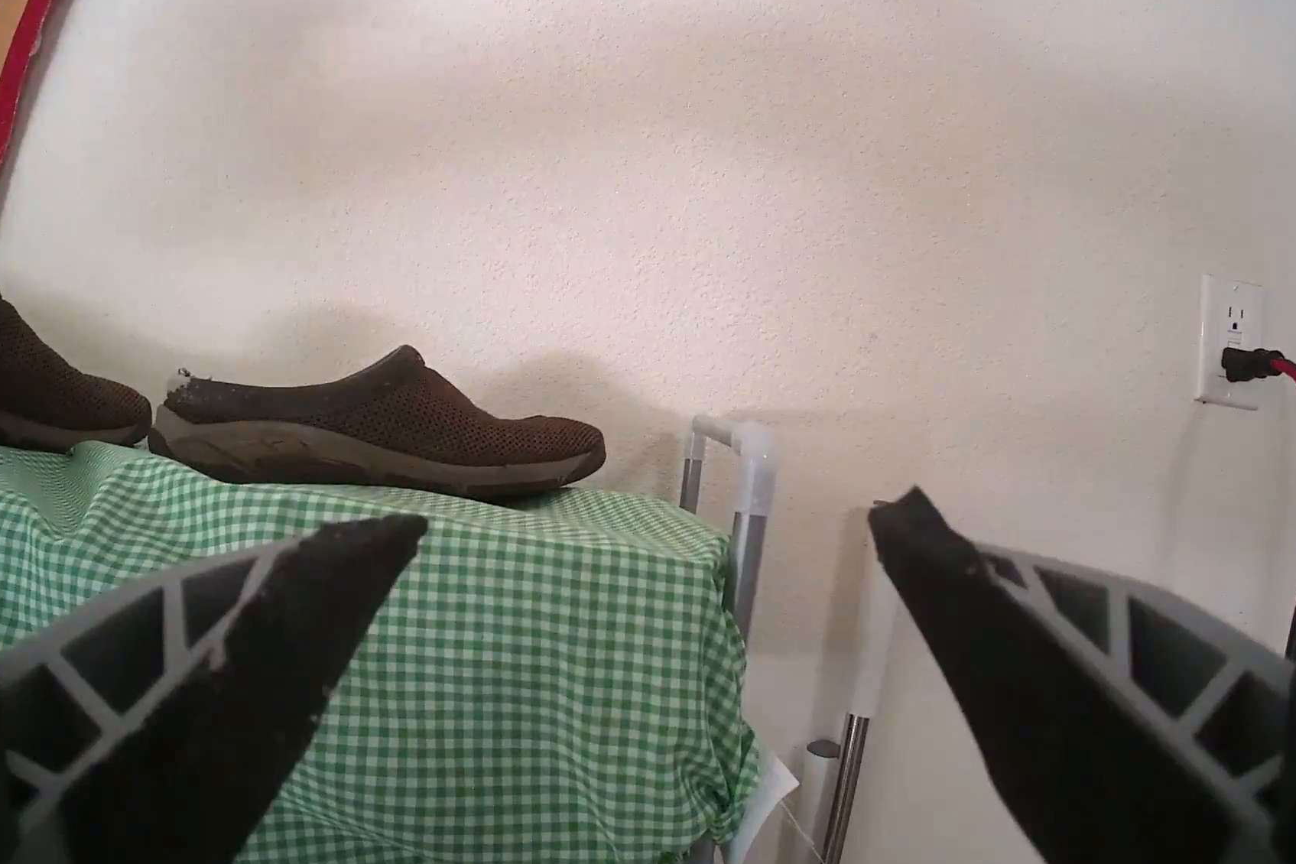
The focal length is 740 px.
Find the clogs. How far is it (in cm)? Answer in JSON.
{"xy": [381, 426], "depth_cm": 39.7}
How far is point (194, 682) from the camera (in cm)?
6.7
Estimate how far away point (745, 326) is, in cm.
60.2
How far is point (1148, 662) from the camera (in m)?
0.072
